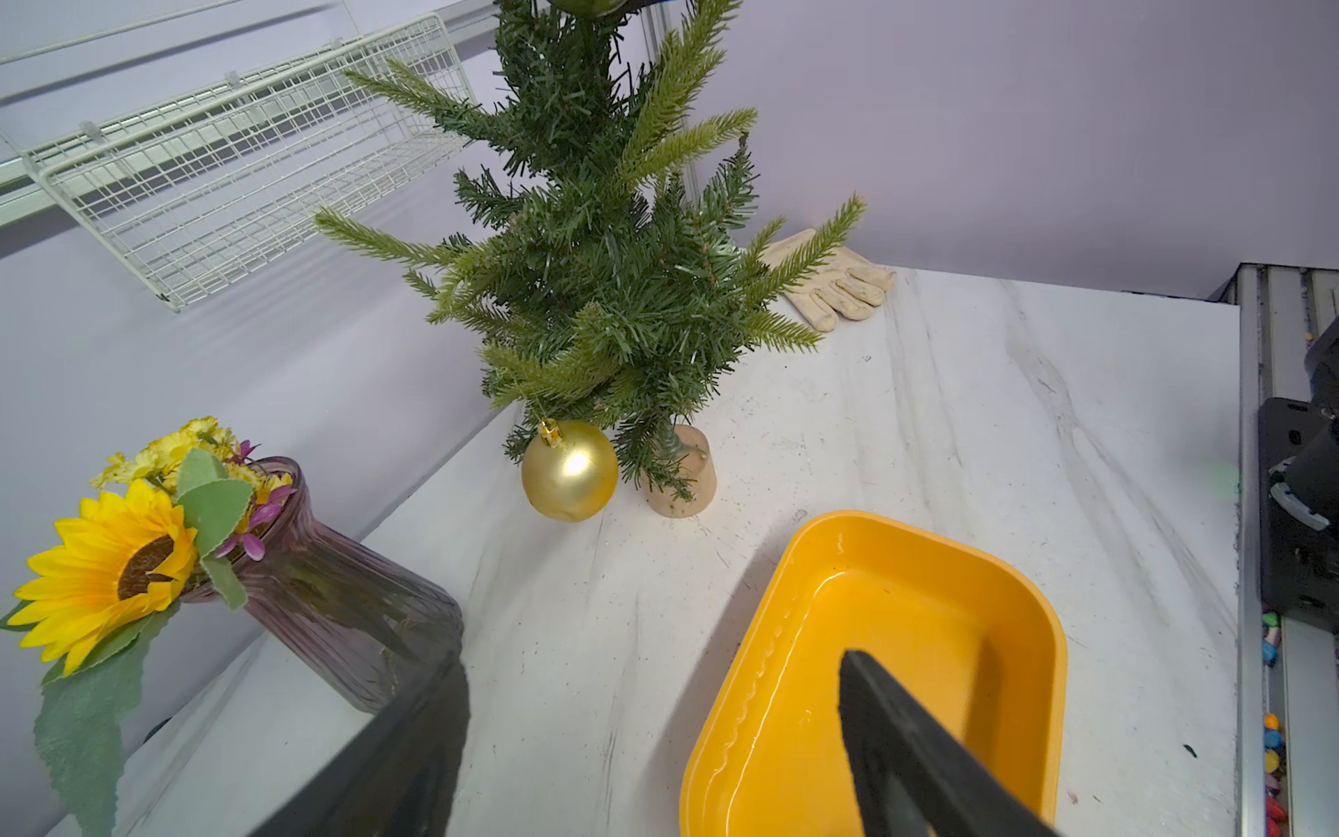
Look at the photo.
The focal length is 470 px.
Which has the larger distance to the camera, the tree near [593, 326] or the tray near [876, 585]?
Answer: The tray
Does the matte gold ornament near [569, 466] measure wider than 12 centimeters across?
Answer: No
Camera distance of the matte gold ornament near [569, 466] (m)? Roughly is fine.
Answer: 0.26 meters
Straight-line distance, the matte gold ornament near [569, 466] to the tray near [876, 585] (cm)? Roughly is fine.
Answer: 27 centimeters
